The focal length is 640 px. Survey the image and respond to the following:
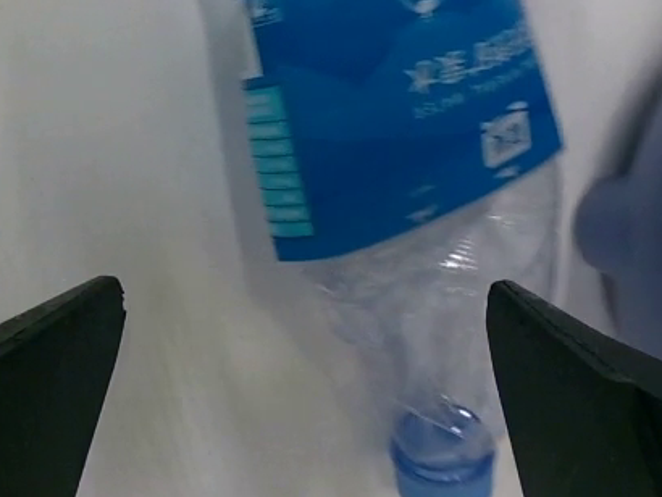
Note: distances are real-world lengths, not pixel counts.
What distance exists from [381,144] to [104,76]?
7.3 centimetres

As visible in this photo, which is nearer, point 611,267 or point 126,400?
point 126,400

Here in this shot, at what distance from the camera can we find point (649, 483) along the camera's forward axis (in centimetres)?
7.6

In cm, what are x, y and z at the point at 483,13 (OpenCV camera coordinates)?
(3.3, -5.1, 13.5)

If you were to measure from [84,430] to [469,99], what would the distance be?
4.21 inches

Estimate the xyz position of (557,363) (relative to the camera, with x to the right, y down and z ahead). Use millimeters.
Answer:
(37, 19, 105)

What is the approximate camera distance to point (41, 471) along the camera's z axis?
0.110 meters

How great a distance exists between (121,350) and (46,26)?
3.42 inches

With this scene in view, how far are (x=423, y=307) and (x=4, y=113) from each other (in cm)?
11.4

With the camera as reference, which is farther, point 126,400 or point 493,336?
point 126,400

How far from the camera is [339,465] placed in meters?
0.217

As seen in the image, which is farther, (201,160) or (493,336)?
(201,160)

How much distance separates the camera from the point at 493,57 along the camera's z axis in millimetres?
140

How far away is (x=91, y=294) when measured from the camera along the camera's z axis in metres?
0.132

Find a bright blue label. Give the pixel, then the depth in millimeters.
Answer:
(393,87), 130 millimeters

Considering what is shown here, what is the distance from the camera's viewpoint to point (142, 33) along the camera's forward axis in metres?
0.155

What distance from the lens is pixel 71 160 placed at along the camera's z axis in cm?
15.7

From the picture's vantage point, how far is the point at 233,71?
16.7 centimetres
